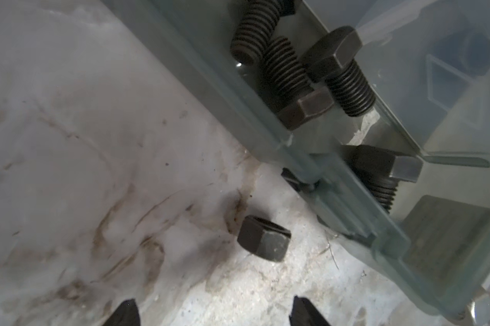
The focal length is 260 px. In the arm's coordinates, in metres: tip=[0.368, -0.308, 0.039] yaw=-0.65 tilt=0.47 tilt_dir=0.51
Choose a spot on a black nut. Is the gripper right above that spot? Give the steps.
Black nut: at (265, 237)
Where the gripper would land: (203, 281)
Error right in the picture ≈ 0.020 m
Error up in the picture ≈ 0.024 m
Picture right, in the arm's axes = (cos(yaw), sin(yaw)) = (cos(-0.65), sin(-0.65)) = (0.796, -0.605)
Picture up, in the arm's axes = (-sin(yaw), cos(yaw)) = (0.605, 0.796)
Move = error right * picture right + error up * picture up = 0.020 * (0.796, -0.605) + 0.024 * (0.605, 0.796) = (0.030, 0.007) m
New position = tip + move = (0.368, -0.308) + (0.030, 0.007) = (0.398, -0.301) m
Length of the move = sqrt(0.030^2 + 0.007^2) = 0.031 m
Lined up (within 0.02 m)? 0.031 >= 0.02, so no
